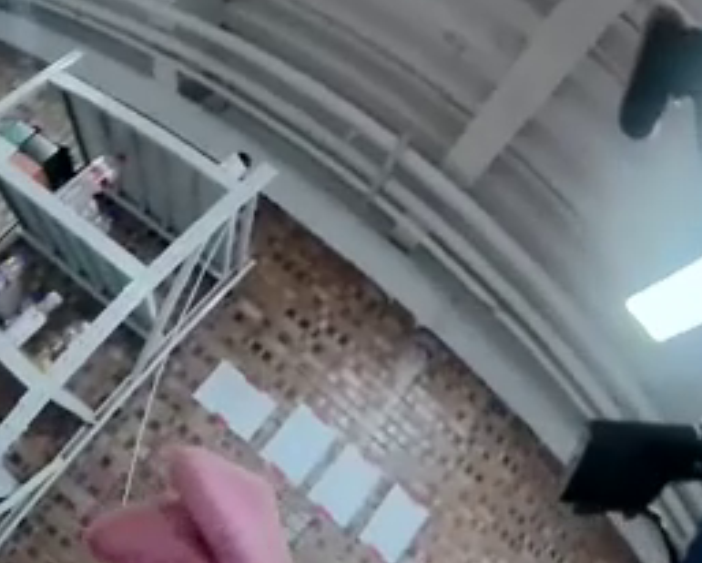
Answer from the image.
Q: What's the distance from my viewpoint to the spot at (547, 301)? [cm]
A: 188 centimetres.
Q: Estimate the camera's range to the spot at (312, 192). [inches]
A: 84 inches.
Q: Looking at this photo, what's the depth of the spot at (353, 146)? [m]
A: 1.92 metres.
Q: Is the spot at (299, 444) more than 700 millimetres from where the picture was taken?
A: Yes.
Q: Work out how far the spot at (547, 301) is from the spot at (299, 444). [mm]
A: 1261 millimetres.
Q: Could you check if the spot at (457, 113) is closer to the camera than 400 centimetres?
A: Yes.
